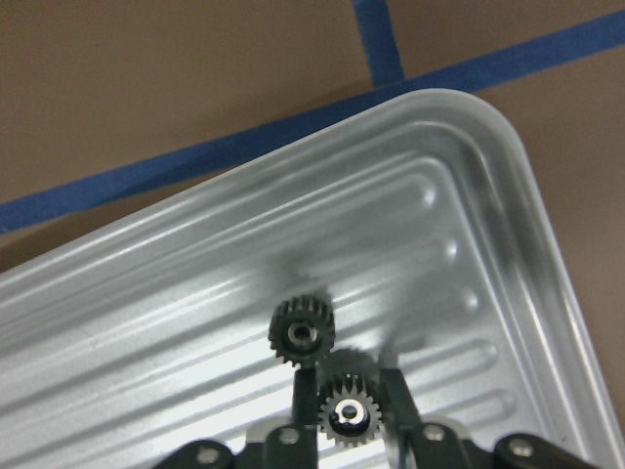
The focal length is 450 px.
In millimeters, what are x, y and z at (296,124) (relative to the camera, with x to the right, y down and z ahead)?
(-6, -35, 145)

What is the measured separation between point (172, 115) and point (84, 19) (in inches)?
1.56

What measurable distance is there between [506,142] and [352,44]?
0.055 metres

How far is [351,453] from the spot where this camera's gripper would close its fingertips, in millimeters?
22

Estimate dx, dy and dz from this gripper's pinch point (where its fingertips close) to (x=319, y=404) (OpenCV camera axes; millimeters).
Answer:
(-10, -3, -13)

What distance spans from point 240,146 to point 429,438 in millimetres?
101

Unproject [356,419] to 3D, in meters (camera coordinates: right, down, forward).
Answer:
(0.014, 0.060, 0.147)

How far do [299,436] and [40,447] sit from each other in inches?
4.56

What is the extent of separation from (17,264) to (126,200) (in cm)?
4.6

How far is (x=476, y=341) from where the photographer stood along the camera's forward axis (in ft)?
0.508

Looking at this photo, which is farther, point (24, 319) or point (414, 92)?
point (24, 319)

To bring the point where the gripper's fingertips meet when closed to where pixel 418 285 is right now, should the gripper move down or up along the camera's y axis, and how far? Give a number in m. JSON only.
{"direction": "up", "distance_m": 0.041}

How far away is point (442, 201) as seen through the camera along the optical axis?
146mm

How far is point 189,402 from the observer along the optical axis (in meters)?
0.163

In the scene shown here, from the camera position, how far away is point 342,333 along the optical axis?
15.6 cm

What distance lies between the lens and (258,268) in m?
0.152

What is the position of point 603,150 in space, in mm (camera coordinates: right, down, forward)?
(91, -26, 143)

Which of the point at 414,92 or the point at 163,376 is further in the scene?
the point at 163,376

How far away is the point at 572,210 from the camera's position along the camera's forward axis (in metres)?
0.147

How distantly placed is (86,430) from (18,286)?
58 millimetres

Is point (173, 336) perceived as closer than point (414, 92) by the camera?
No

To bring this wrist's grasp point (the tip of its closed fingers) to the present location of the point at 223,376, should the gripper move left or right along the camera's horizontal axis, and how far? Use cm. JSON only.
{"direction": "left", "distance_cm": 4.4}

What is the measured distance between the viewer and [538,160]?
145mm

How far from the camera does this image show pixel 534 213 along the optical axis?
14.2 centimetres

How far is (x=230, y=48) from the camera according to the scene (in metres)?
0.141
